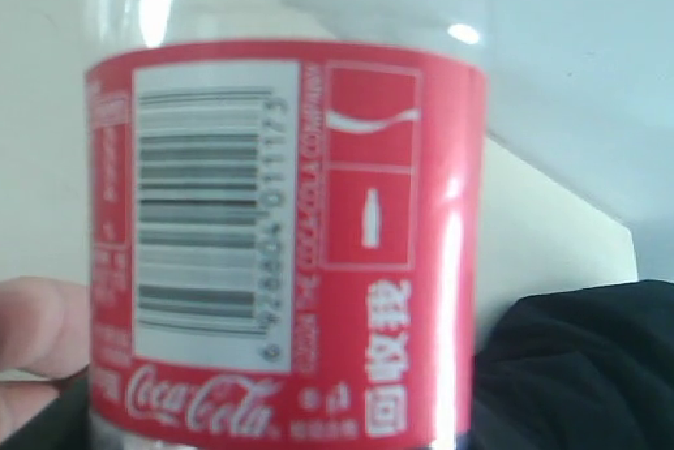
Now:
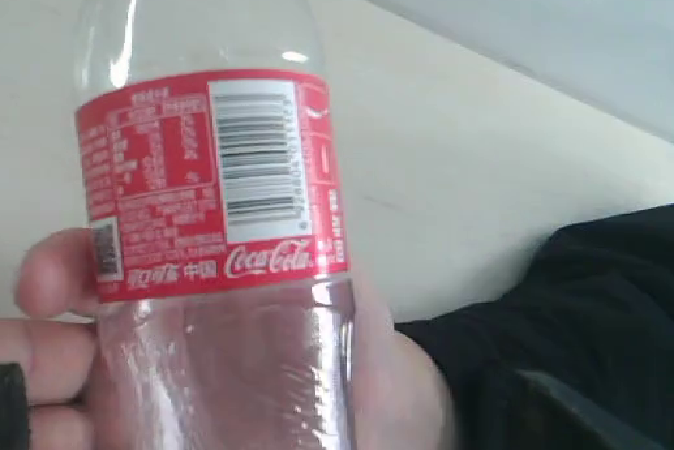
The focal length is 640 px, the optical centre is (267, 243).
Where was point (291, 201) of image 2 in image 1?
moved
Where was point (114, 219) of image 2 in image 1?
moved
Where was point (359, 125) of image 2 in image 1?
hidden
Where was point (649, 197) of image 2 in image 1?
[603, 274]
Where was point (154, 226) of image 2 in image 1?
moved
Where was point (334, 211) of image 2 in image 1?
moved
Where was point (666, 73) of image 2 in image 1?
[628, 158]
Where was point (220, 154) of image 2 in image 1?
moved
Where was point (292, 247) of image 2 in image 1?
moved
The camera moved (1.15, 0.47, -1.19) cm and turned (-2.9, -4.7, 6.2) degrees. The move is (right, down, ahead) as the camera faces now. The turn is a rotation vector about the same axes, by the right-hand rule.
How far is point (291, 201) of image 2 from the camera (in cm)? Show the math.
Same point in image 1: it moved, so can't triangulate
Depth ≈ 12.4 cm
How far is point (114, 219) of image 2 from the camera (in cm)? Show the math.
Same point in image 1: it moved, so can't triangulate
Depth ≈ 12.7 cm
